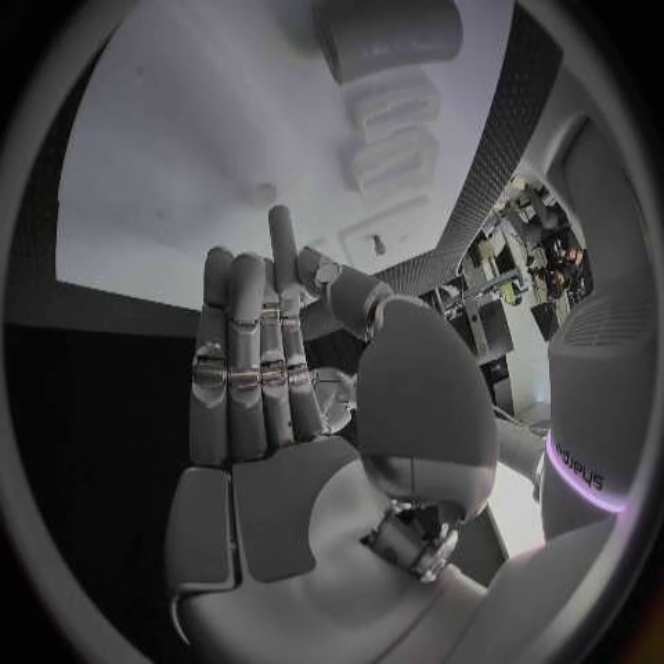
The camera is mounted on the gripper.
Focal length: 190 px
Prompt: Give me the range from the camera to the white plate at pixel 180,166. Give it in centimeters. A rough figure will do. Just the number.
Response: 8

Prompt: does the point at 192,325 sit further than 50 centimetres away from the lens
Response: no

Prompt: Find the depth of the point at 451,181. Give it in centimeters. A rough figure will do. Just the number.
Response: 15

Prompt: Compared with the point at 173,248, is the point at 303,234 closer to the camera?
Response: no

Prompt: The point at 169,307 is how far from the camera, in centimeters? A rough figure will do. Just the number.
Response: 21

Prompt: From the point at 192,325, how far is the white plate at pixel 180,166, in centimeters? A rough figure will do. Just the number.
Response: 27

